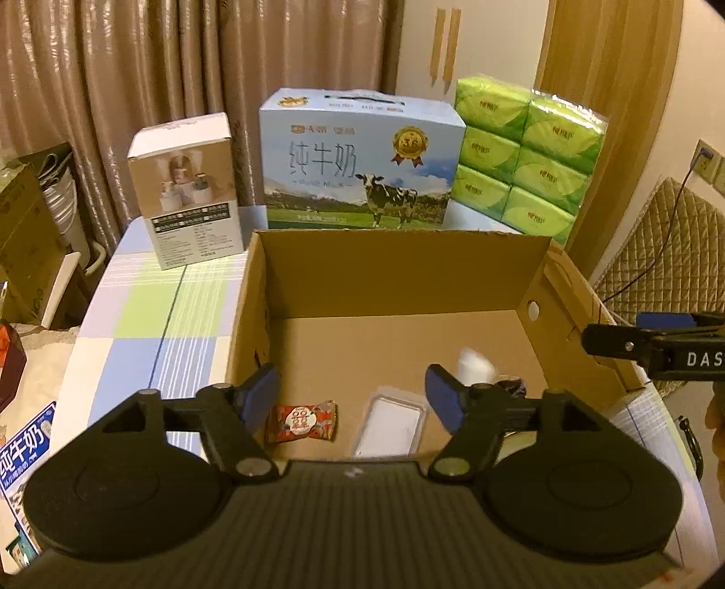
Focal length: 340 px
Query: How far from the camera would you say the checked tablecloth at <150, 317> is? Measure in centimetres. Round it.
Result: approximately 38 centimetres
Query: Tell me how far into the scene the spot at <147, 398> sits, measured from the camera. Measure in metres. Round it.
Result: approximately 0.08 metres
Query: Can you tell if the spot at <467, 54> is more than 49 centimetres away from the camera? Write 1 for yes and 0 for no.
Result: 1
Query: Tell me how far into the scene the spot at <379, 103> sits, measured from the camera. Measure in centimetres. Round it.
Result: approximately 42 centimetres
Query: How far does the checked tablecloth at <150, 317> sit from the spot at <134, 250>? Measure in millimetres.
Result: approximately 165 millimetres
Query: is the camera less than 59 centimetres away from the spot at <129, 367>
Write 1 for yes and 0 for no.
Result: 1
